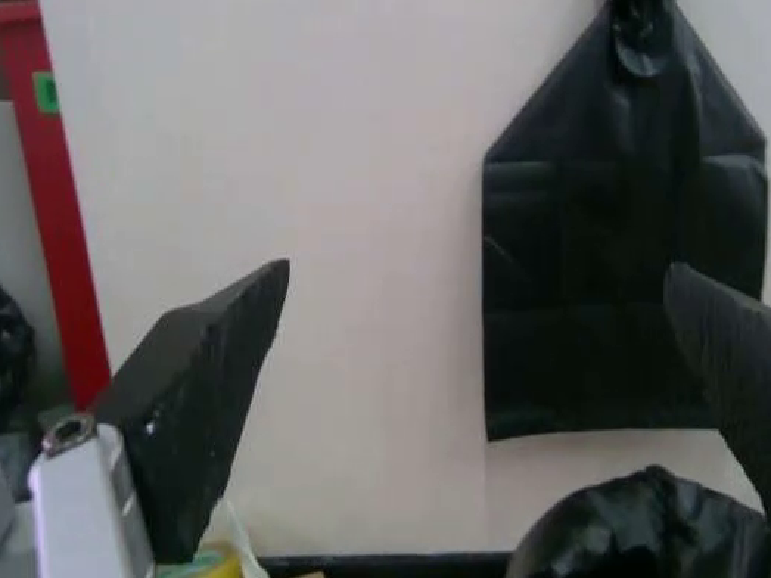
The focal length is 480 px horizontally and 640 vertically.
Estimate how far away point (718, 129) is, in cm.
49.6
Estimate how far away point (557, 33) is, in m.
0.491
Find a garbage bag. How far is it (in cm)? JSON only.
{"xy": [627, 171], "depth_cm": 50.0}
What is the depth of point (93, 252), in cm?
54.4
